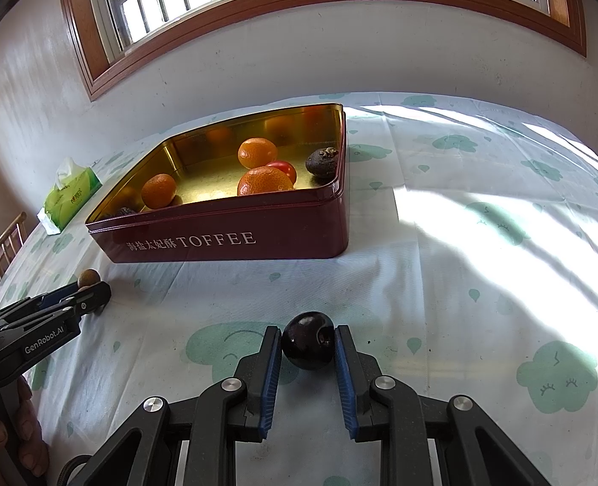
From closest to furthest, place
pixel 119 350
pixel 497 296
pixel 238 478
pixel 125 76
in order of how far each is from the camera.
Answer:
pixel 238 478 → pixel 497 296 → pixel 119 350 → pixel 125 76

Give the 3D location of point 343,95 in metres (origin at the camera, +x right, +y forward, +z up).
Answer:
(0.078, 0.423, 0.273)

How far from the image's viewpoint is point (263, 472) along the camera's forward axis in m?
0.081

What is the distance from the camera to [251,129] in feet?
0.936

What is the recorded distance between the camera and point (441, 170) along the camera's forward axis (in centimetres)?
21.5

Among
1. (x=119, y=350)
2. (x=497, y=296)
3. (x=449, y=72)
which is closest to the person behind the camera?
(x=497, y=296)

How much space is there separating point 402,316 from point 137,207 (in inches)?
11.43

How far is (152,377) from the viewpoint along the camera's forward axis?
0.123 m

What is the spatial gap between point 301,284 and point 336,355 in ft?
0.184

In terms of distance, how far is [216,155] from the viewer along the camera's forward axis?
316mm

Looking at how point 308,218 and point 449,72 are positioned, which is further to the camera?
point 449,72

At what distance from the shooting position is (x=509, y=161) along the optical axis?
21.5 cm

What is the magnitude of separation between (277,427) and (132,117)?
0.962 m

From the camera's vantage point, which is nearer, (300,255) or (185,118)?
(300,255)

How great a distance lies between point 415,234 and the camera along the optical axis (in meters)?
0.163

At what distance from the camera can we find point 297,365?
4.28 inches

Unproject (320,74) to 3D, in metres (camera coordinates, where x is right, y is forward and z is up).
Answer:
(0.046, 0.526, 0.401)

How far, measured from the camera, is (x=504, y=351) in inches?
3.71

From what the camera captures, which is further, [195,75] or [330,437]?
[195,75]

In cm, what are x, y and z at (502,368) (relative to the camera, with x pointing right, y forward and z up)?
(10.1, 8.9, -5.9)

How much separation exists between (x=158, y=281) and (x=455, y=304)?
203mm

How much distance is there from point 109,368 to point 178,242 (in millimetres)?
106

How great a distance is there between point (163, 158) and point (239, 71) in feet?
1.347
